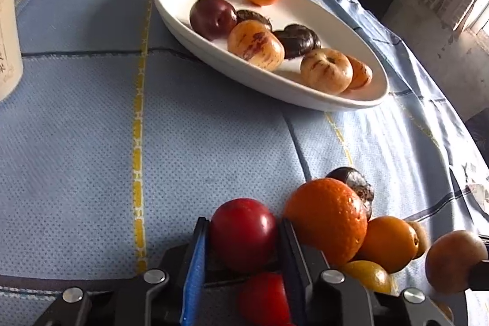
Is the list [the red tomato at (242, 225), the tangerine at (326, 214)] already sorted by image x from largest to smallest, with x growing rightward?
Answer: no
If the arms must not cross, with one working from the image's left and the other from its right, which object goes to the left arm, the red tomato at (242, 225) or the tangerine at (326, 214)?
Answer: the red tomato
